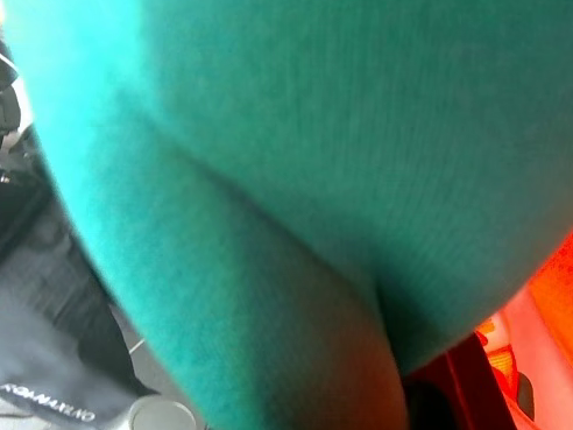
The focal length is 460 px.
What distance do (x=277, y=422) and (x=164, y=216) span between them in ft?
0.093

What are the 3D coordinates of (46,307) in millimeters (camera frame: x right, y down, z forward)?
(-324, 125, 629)

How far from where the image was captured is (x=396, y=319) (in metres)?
0.061

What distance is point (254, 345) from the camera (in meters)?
0.054

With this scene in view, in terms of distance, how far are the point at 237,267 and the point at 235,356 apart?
0.035 feet

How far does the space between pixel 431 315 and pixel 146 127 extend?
0.043 m

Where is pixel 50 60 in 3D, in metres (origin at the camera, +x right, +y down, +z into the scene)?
(-0.027, -0.018, 0.054)

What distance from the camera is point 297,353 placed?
54 millimetres

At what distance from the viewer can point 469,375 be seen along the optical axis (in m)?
0.062

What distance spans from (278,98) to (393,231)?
0.021 m

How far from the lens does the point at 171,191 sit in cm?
5.3

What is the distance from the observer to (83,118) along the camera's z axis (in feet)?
0.176

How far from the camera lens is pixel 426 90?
0.049 m

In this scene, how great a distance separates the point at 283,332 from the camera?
0.053 m

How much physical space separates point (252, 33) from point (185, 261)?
0.026m

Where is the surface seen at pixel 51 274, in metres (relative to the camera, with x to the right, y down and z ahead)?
(-0.313, 0.080, 0.622)

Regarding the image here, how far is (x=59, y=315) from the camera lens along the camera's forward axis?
64.0 centimetres

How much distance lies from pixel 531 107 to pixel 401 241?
0.069ft
